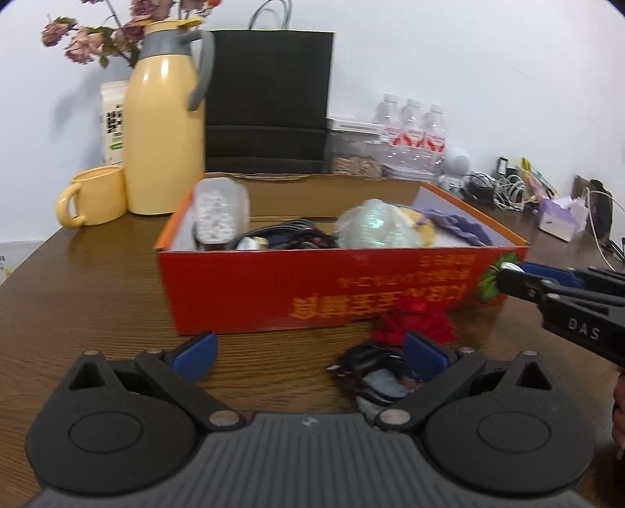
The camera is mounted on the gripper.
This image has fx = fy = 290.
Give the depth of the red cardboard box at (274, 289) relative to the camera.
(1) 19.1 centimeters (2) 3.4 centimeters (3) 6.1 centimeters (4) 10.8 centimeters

1

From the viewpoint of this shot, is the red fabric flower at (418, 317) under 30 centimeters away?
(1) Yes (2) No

1

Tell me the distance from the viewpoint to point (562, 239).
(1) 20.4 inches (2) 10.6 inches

1

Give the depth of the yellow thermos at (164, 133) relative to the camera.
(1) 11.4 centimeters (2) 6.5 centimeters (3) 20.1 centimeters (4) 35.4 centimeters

4

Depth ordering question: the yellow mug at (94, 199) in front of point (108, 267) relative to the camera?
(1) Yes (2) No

2

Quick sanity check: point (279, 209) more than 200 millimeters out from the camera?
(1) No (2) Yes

2

